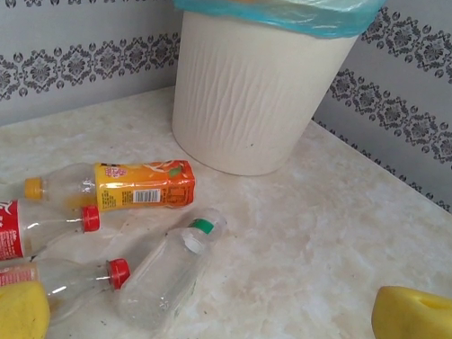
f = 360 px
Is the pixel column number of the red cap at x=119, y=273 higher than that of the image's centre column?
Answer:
no
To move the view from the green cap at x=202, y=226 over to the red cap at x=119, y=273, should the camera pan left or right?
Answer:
left
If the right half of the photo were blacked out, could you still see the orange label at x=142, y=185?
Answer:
yes
